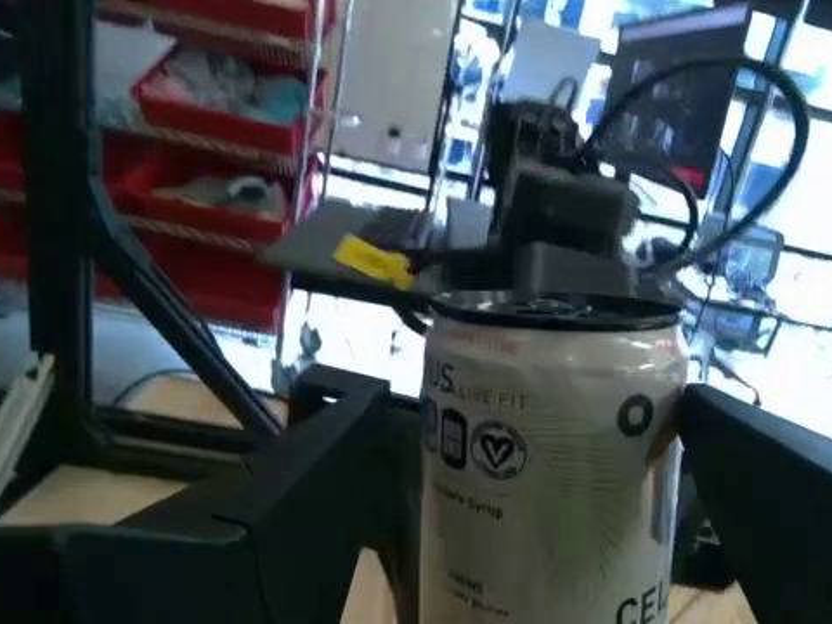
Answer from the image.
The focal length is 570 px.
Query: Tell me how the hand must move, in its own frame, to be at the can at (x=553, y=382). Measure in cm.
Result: right 0.0 cm, up 1.2 cm, back 1.3 cm
